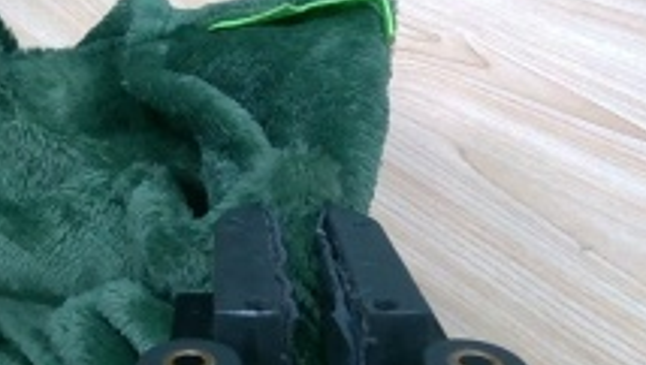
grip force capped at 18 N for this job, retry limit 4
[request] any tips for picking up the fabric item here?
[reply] Pinch a raised fold and lift slowly so the soft material doesn't slip out.
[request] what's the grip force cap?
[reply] 18 N
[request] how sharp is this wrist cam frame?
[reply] Soft and low-res, a bit blurry
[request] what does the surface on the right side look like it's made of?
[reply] It looks like light wood or a wood-grain laminate.
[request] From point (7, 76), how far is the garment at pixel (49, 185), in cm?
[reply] Around 3.2 centimeters, point to point.
